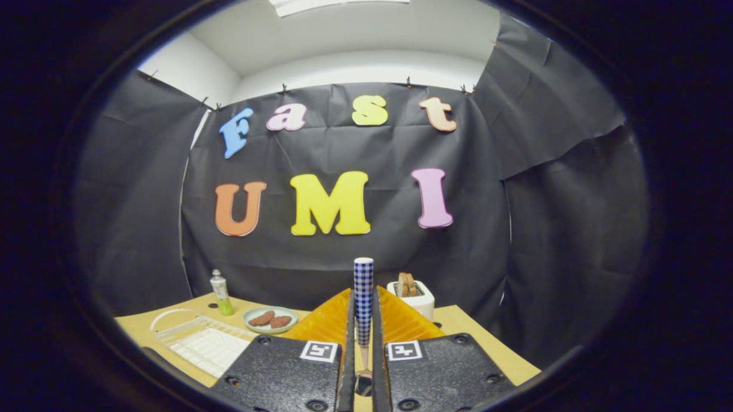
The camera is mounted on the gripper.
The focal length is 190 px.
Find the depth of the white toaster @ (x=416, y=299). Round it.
44cm
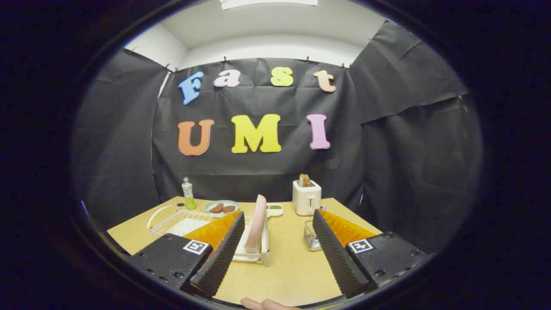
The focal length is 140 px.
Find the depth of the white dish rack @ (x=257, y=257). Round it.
27cm
